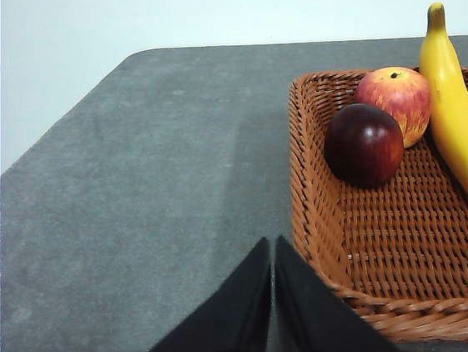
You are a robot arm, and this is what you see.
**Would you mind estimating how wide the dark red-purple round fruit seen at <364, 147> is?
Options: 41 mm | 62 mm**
62 mm

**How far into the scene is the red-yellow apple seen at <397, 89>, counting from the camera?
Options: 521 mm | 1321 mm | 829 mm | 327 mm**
327 mm

